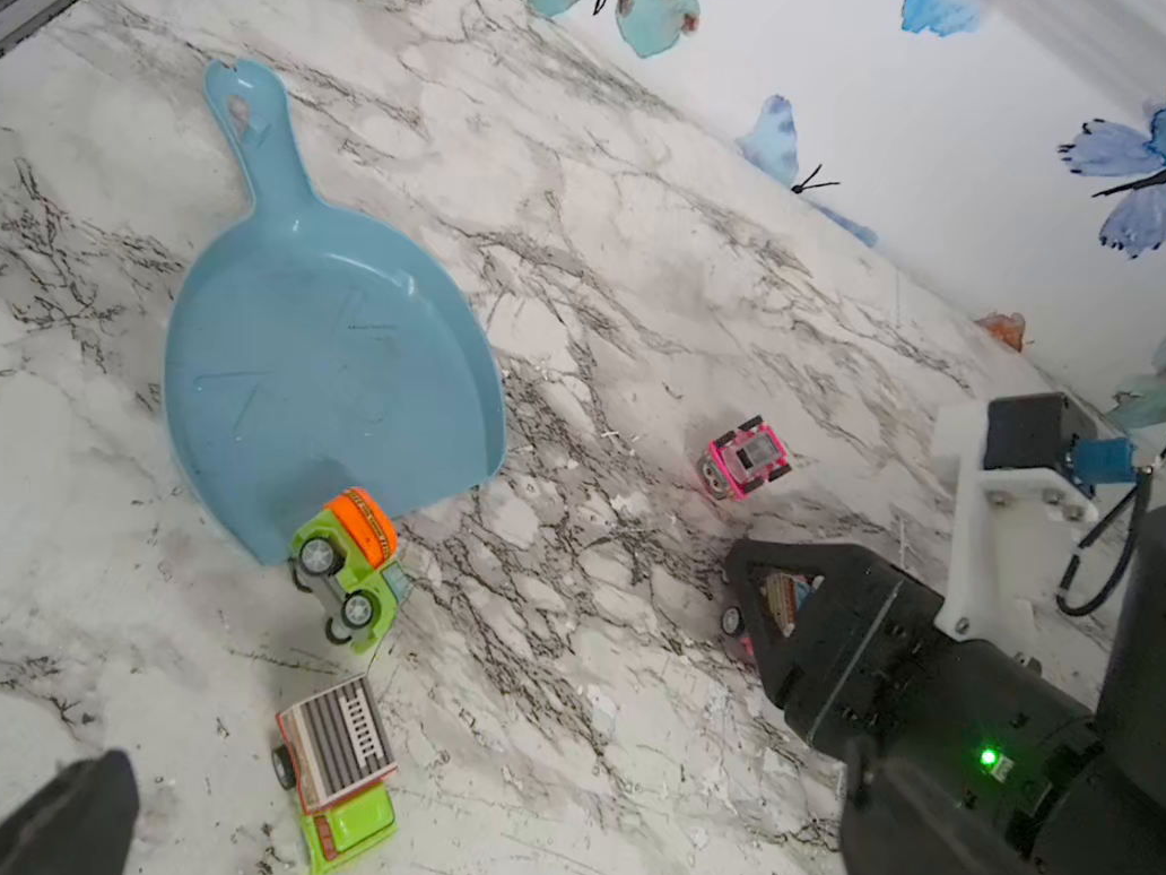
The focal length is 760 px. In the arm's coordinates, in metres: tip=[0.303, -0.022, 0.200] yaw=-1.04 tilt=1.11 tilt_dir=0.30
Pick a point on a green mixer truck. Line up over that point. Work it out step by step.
Green mixer truck: pixel (345, 568)
Where the gripper would land: (230, 862)
Gap right in the image ≈ 0.020 m
Gap up in the image ≈ 0.081 m
Image right, in the arm's axes = (cos(yaw), sin(yaw)) = (cos(-1.04), sin(-1.04)) = (0.506, -0.862)
Image up, in the arm's axes = (-sin(yaw), cos(yaw)) = (0.862, 0.506)
Move = gap right × image right + gap up × image up = 0.020 × (0.506, -0.862) + 0.081 × (0.862, 0.506) = (0.080, 0.024) m
Target = tip + move = (0.303, -0.022) + (0.080, 0.024) = (0.383, 0.002) m
Distance to move = √(0.080² + 0.024²) = 0.084 m
Lined up to begin with (within 0.02 m)? 0.084 ≥ 0.02, so no
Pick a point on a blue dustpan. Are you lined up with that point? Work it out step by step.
Blue dustpan: pixel (329, 363)
Where the gripper would land: (230, 862)
Gap right in the image ≈ 0.008 m
Gap up in the image ≈ 0.172 m
Image right, in the arm's axes = (cos(yaw), sin(yaw)) = (cos(-1.04), sin(-1.04)) = (0.506, -0.862)
Image up, in the arm's axes = (-sin(yaw), cos(yaw)) = (0.862, 0.506)
Move = gap right × image right + gap up × image up = 0.008 × (0.506, -0.862) + 0.172 × (0.862, 0.506) = (0.152, 0.080) m
Target = tip + move = (0.303, -0.022) + (0.152, 0.080) = (0.455, 0.058) m
Distance to move = √(0.152² + 0.080²) = 0.172 m
Lined up (within 0.02 m)? 0.172 ≥ 0.02, so no
